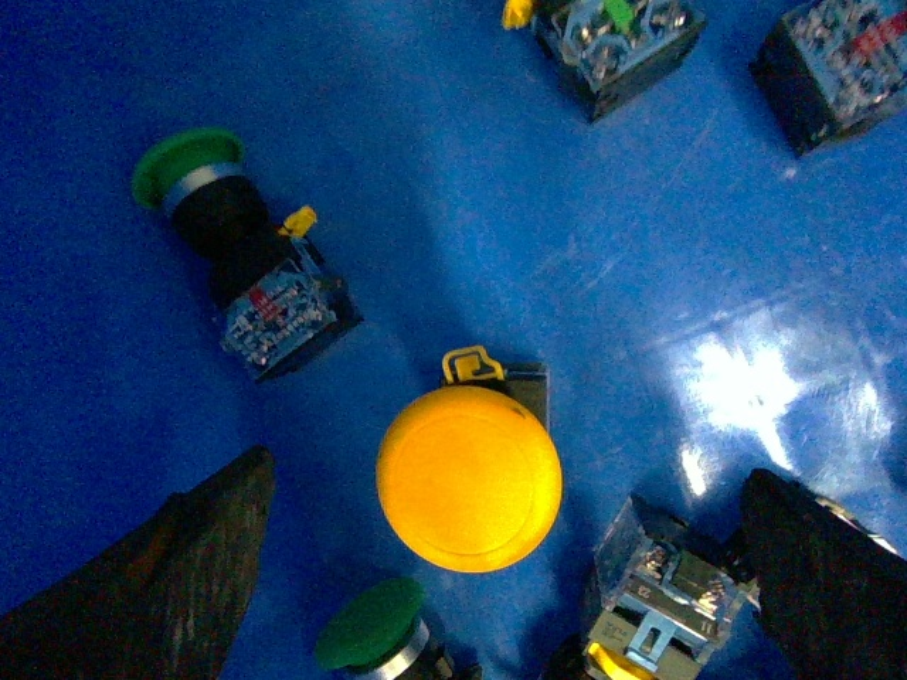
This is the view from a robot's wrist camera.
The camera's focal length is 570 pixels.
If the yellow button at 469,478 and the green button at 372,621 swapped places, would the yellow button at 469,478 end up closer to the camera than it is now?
no

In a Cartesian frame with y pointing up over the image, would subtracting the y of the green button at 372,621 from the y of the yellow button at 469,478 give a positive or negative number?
positive

